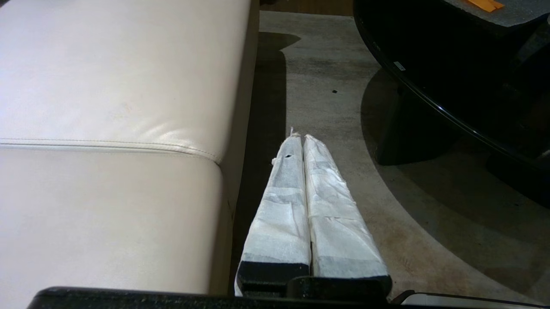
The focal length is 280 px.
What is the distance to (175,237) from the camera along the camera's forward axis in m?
0.299

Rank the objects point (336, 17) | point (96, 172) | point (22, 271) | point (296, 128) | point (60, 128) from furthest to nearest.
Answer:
point (336, 17)
point (296, 128)
point (60, 128)
point (96, 172)
point (22, 271)

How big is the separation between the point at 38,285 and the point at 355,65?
1.208 meters

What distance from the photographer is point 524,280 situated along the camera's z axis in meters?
0.706

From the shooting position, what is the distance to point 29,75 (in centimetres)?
44.0

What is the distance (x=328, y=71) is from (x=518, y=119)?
81.3 centimetres

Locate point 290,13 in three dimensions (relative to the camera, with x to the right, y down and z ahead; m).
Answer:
(0.079, -0.747, 1.423)

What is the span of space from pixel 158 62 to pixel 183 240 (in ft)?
1.021

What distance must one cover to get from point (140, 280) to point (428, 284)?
2.280 ft

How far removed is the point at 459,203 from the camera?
2.710 ft

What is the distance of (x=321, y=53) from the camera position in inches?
48.69

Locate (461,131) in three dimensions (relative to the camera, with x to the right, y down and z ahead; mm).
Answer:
(284, -42, 421)

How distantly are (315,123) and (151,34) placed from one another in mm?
620

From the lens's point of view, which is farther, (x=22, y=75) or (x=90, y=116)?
(x=22, y=75)

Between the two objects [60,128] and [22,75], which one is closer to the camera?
[60,128]

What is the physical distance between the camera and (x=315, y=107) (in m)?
1.040

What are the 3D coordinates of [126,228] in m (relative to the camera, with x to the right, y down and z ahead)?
(-0.159, 0.075, 0.299)

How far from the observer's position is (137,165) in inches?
13.89

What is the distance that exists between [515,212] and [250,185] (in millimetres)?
787

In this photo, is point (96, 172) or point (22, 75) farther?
point (22, 75)

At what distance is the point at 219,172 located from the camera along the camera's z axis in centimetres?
37.7

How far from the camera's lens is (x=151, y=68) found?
1.489ft

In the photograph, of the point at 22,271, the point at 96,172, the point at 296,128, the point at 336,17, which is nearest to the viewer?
the point at 22,271
